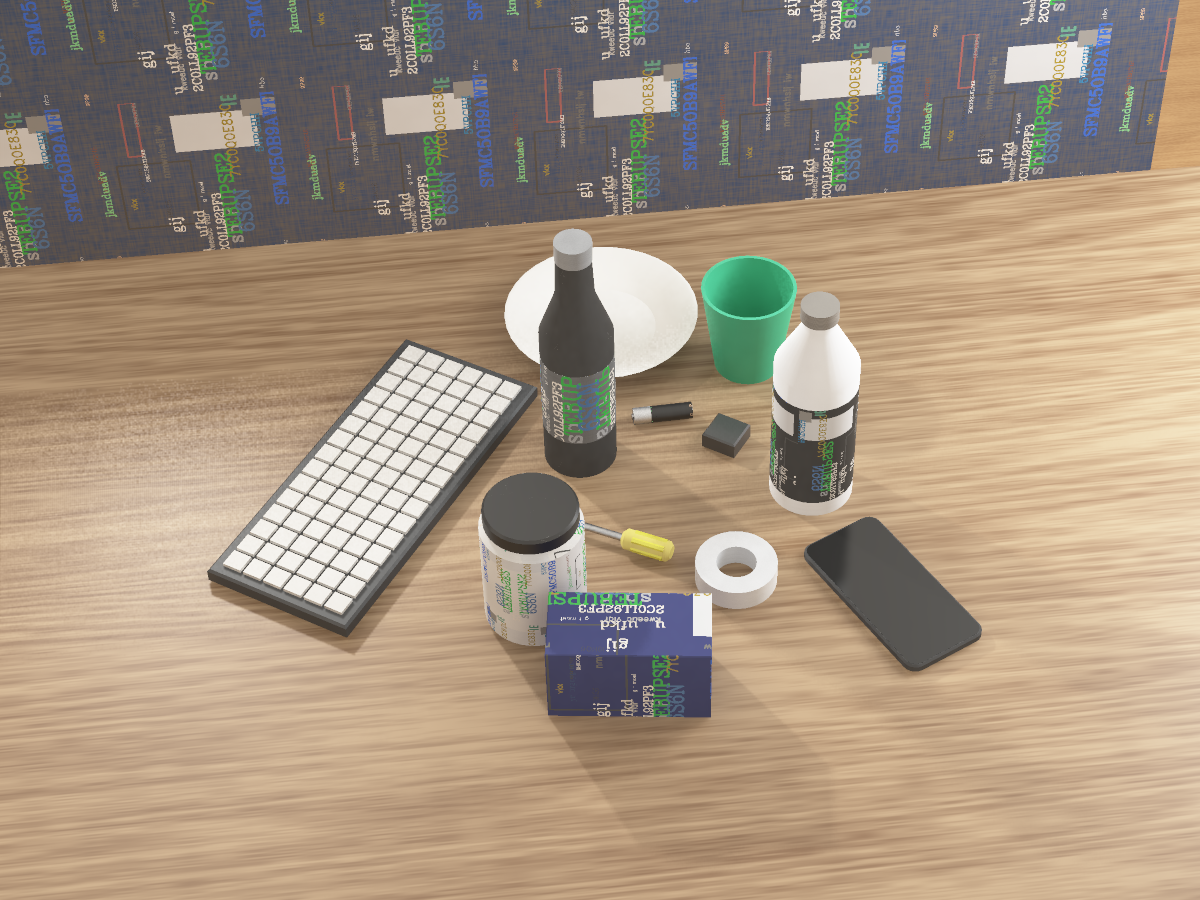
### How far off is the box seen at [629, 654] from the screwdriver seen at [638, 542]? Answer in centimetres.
17 cm

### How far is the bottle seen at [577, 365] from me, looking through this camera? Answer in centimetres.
201 cm

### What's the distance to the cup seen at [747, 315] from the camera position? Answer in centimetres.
220 cm

